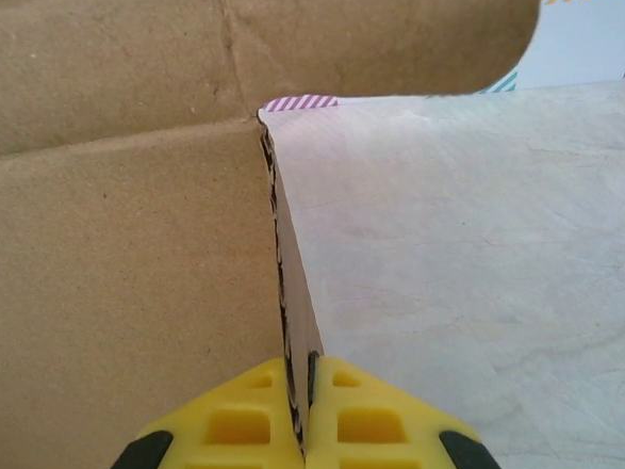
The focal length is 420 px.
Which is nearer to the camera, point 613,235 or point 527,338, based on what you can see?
point 527,338

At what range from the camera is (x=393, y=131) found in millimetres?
405

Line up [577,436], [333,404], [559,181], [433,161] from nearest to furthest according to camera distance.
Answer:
1. [333,404]
2. [577,436]
3. [559,181]
4. [433,161]

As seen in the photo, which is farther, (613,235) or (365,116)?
(365,116)

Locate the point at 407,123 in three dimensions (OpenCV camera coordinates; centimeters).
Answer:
(9.2, -10.8, 40.9)

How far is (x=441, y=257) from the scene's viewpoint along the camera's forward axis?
300 mm

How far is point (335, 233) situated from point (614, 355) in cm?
19.1

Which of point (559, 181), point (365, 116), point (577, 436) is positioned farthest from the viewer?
point (365, 116)

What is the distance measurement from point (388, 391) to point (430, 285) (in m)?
0.222

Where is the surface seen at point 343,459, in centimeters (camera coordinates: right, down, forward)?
(0.4, 3.0, 5.6)

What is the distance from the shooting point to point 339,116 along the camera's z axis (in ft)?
1.449

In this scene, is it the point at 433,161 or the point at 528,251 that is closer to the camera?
the point at 528,251

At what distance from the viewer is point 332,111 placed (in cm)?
45.0

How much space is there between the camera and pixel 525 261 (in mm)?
283

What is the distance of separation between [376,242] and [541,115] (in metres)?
0.198

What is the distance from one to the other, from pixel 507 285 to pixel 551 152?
0.137 metres

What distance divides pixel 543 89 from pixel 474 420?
320mm

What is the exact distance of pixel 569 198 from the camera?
0.309m

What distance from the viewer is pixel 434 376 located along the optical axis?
246 mm

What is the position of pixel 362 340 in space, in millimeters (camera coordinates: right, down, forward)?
(32, 68, 271)

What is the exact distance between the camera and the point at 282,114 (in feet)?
1.537

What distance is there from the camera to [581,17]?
0.351 m

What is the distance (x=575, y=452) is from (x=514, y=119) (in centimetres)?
27.4
